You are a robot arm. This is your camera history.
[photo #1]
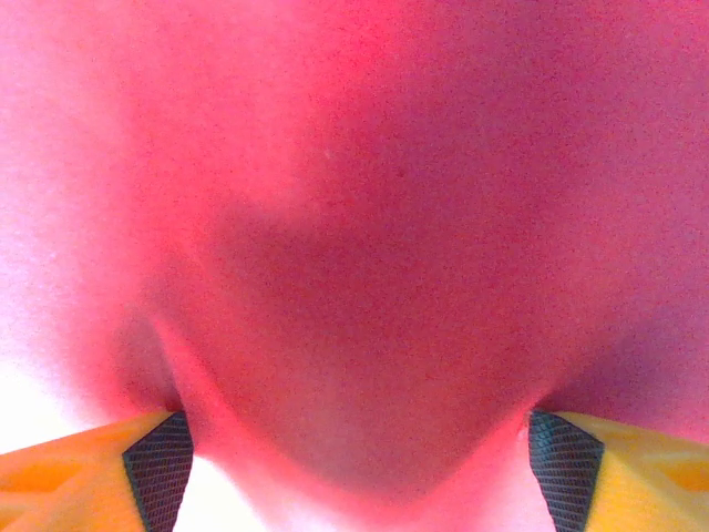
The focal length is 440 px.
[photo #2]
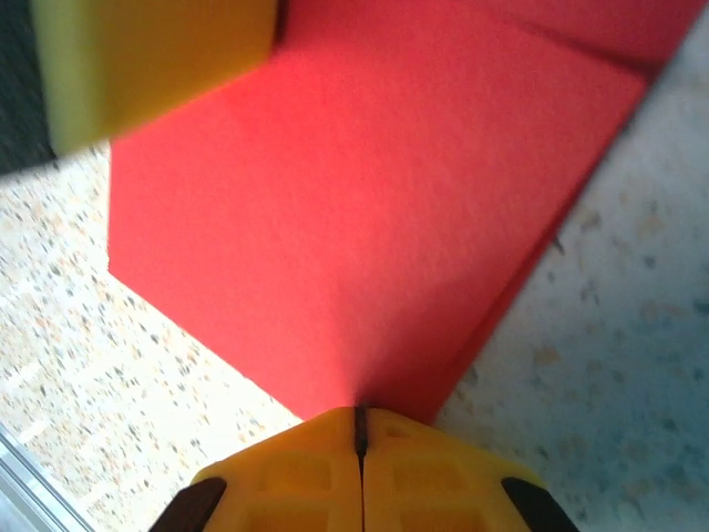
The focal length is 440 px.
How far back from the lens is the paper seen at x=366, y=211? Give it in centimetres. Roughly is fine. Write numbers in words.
eight centimetres
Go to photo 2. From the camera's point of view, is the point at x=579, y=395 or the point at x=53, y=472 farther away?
the point at x=53, y=472
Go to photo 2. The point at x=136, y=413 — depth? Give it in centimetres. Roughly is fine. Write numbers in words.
fifteen centimetres
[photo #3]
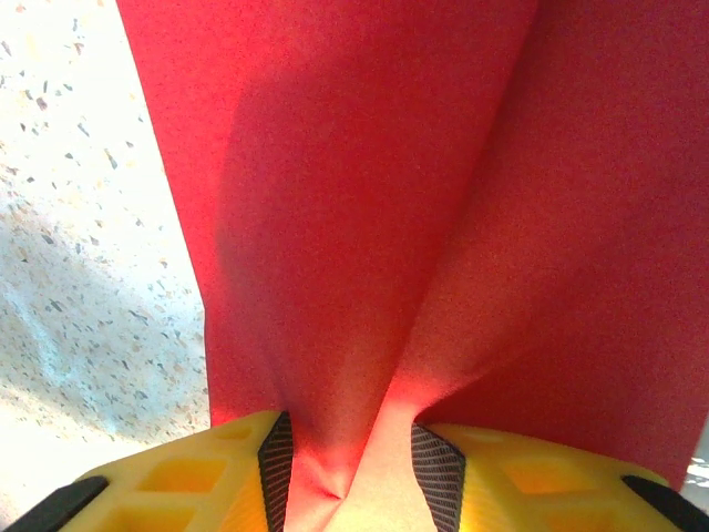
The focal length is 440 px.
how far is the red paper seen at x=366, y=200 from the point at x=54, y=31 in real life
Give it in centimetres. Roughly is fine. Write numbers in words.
seven centimetres
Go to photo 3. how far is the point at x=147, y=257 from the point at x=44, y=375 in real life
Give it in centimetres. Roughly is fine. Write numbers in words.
ten centimetres
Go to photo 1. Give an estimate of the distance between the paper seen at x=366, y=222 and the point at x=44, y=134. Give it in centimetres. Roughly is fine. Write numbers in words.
five centimetres
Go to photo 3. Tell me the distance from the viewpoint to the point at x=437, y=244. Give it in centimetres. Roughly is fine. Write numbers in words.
seven centimetres
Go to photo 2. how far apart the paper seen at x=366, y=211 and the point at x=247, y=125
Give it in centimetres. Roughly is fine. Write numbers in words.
three centimetres
